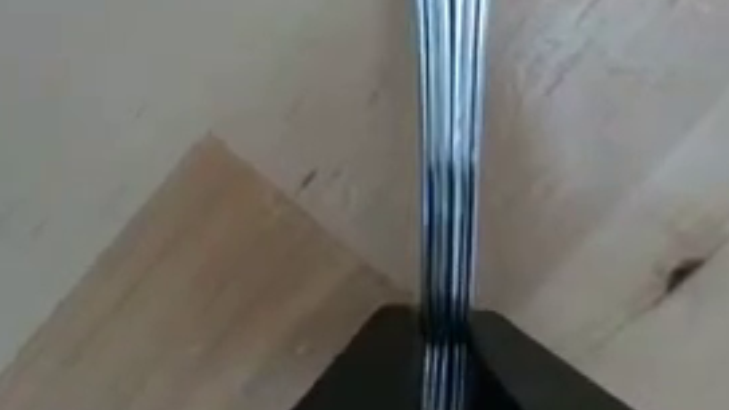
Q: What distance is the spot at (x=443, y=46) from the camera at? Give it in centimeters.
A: The depth is 9.5 centimeters.
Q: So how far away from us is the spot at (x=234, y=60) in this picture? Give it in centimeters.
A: Looks like 9.3 centimeters.
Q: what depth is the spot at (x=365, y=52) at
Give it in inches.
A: It's roughly 3.7 inches from the lens.
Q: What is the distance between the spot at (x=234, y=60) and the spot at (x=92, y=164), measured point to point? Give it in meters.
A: Around 0.019 meters.
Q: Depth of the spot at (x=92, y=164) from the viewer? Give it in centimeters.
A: Approximately 9.5 centimeters.
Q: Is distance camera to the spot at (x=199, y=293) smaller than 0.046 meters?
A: no
